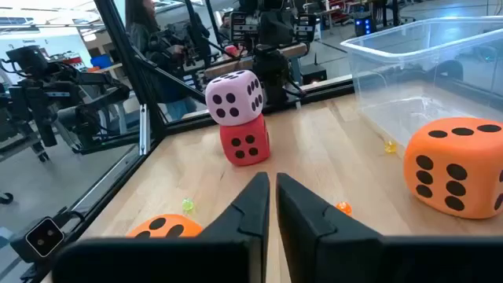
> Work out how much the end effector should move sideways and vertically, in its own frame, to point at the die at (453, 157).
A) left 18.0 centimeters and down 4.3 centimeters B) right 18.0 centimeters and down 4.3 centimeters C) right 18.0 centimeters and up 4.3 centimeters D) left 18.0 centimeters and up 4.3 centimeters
B)
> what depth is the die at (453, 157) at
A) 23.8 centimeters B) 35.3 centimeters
A)
